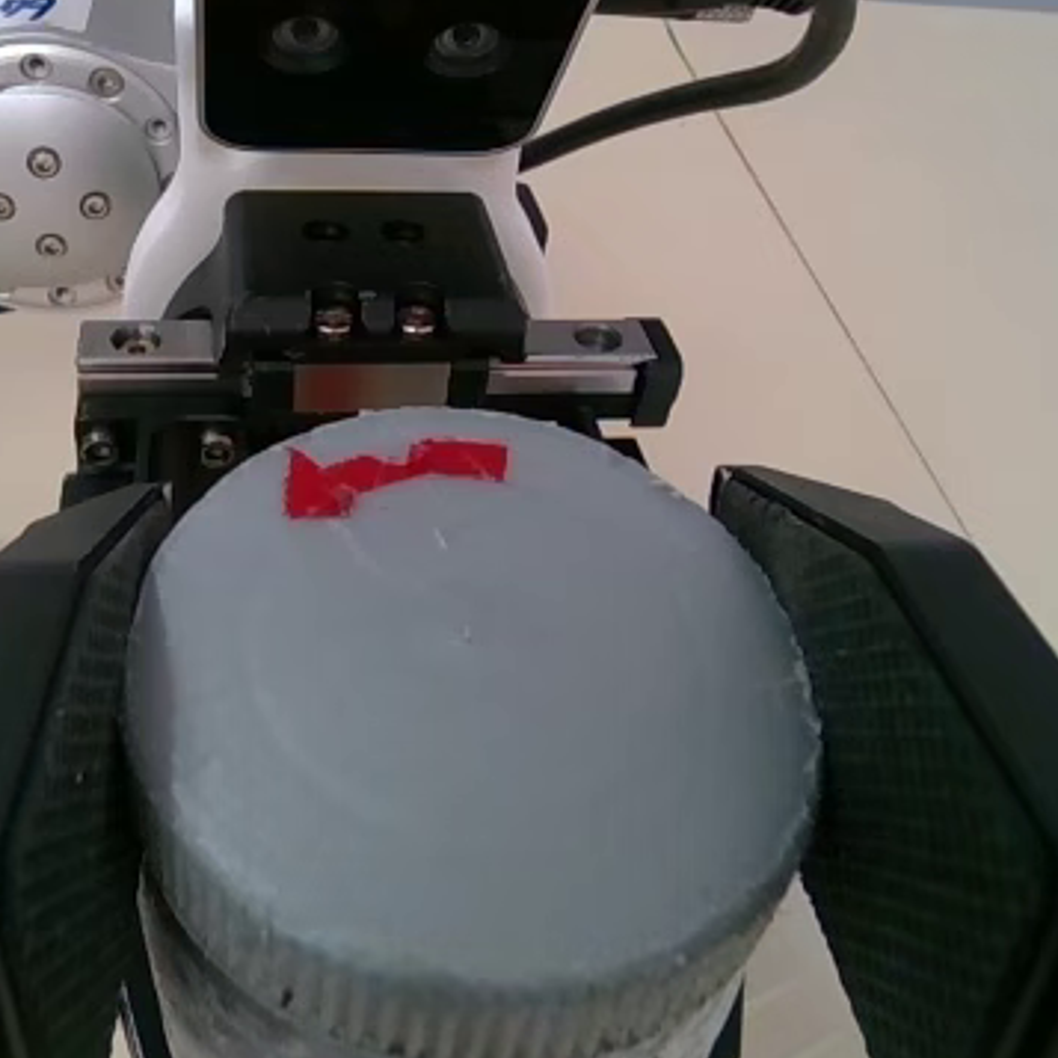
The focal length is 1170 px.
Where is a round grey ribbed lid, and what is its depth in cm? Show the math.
Pixel: (472, 736)
Opposite edges: (129, 685), (810, 798)
Apparent size = sqrt((810 - 129)**2 + (798 - 685)**2) = 690 px
Actual size ~ 4.5 cm
Distance from the camera = focal length * actual size / apparent size = 1170 * 4.5 / 690 = 7.6 cm
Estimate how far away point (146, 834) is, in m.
0.074
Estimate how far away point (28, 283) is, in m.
0.219
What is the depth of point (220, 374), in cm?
14.0
